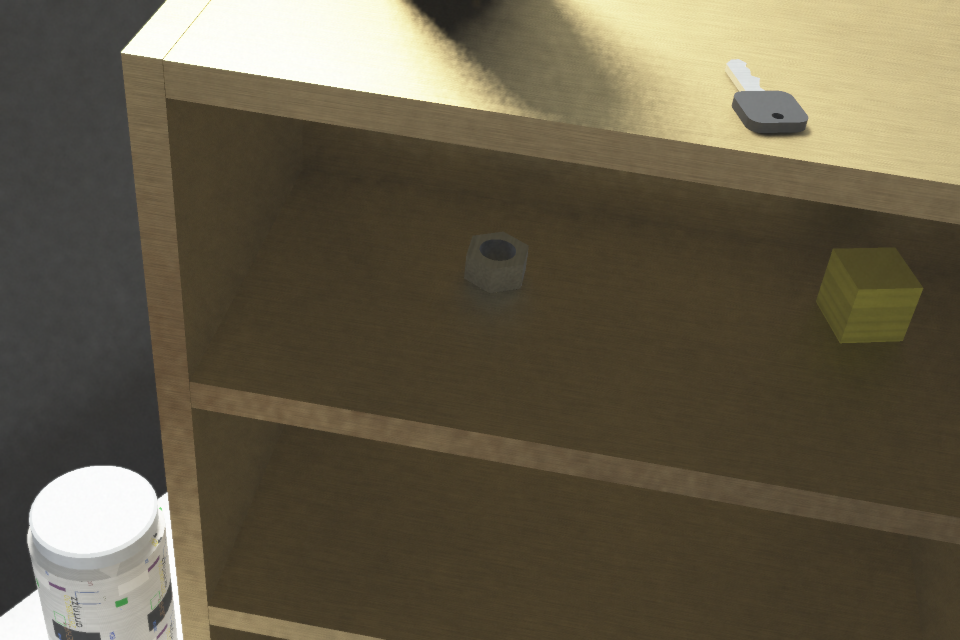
**What's the depth to the cube @ <868, 295>? Answer in a sentence.**
The depth is 52.4 centimeters.

**The jar @ <102, 557> or the key @ <763, 104>, which one's closer? Tell me briefly.**
the key

**Tell me how far into the scene the spot at <31, 598> sits, measured from the camera. Answer in a sentence.**
It's roughly 91.8 centimeters from the lens.

**Work out how far the spot at <109, 593> is from the camera's viewpoint. Tell me briefly.**
Roughly 78.3 centimeters from the viewpoint.

